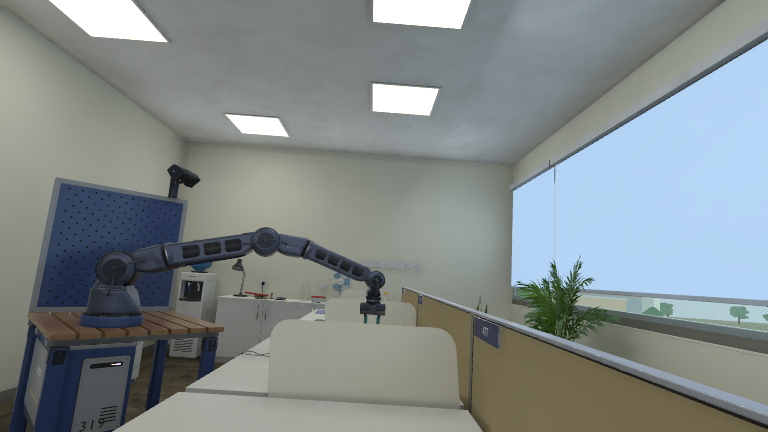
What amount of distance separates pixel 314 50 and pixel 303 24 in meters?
0.304

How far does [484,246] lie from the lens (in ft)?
17.127

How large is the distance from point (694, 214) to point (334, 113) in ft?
10.110

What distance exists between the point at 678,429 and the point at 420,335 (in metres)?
0.803

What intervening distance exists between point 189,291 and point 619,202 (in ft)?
15.059

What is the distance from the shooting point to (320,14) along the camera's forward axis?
2517 millimetres

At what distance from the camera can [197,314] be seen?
4.634 meters

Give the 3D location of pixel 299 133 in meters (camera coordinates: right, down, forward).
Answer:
(-1.006, -0.982, 4.725)

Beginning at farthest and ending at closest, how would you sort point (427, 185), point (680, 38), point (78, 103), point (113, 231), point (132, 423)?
point (427, 185) > point (78, 103) > point (680, 38) > point (113, 231) > point (132, 423)

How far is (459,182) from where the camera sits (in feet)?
17.516

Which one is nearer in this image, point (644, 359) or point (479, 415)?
point (479, 415)

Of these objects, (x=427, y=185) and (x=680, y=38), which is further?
(x=427, y=185)

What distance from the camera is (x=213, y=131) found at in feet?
15.968

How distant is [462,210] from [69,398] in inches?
178.94

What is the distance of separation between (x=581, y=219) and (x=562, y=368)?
3220 mm

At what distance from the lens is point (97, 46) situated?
3.086 metres

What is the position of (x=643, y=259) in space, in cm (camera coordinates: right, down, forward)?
(173.0, 29.0, 264.8)

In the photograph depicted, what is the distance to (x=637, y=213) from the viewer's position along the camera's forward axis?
2.743 m

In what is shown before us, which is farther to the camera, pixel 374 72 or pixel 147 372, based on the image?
pixel 147 372

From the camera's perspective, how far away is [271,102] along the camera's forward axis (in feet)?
12.796

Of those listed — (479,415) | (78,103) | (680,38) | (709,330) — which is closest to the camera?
(479,415)

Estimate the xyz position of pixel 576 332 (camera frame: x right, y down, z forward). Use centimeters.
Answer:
(141.2, 85.4, 291.2)

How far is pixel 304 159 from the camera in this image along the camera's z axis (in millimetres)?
5320
